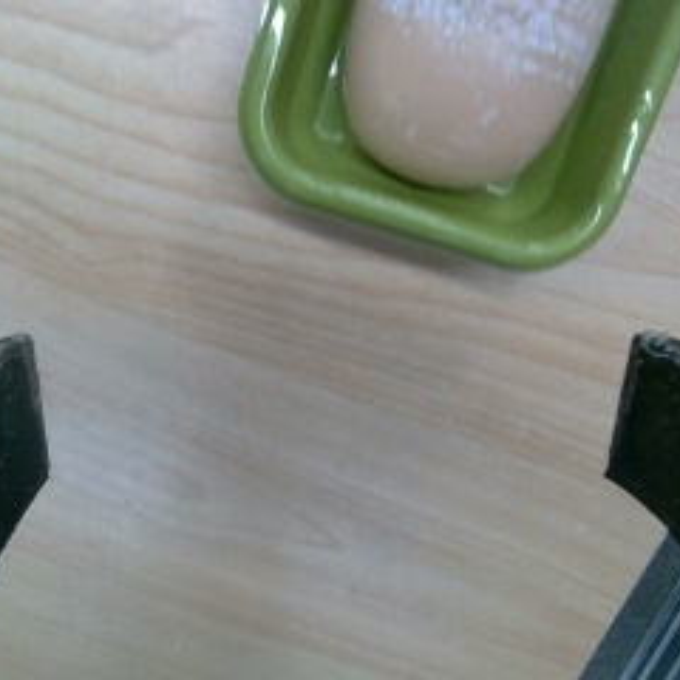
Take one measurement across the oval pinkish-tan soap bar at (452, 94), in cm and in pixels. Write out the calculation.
Physical size ≈ 5.1 cm
Edge pixels: (347, 94), (576, 94)
Size in pixels = 576 - 347 = 229 px
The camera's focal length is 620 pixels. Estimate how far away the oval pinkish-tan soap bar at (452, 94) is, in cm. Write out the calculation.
Distance from the camera = focal length × physical size / size in pixels = 620 × 5.1 / 229 = 13.8 cm
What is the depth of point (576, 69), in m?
0.134
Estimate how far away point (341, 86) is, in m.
0.149
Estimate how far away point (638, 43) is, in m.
0.139
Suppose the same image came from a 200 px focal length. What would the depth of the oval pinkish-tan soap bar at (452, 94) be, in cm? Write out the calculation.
Distance from the camera = focal length × physical size / size in pixels = 200 × 5.1 / 229 = 4.5 cm
